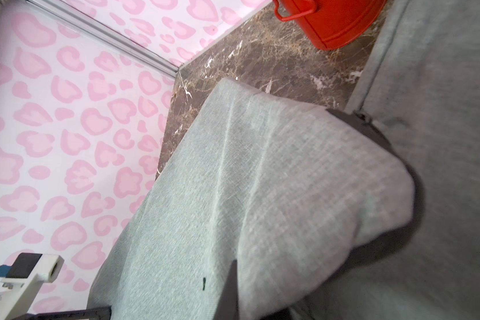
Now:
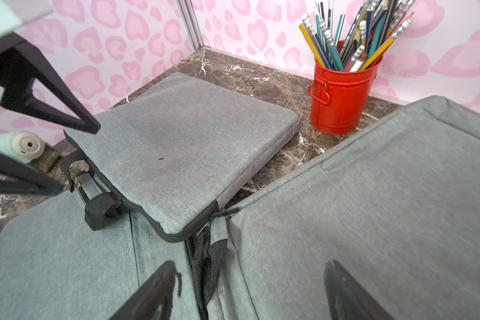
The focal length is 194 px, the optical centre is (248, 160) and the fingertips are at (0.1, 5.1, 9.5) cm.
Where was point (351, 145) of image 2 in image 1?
[397, 36]
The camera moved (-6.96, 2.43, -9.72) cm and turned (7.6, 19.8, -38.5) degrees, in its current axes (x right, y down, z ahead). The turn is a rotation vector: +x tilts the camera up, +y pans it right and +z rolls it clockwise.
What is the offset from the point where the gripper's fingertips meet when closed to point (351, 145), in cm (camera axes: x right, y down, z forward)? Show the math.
Same point in image 1: (397, 36)
Lens distortion: small, but non-square pixels can throw off triangulation
Depth ≈ 26.8 cm
Right of the camera = (x - centre x) × depth / focal length = (351 - 248) × 26.8 / 194 = 14.2 cm
Down from the camera = (y - centre y) × depth / focal length = (145 - 160) × 26.8 / 194 = -2.1 cm
Offset = (right, down, depth) - fingertips = (14.2, -2.1, 26.8) - (0.1, 5.1, 9.5) = (14.1, -7.2, 17.3) cm
Between the fingers? no
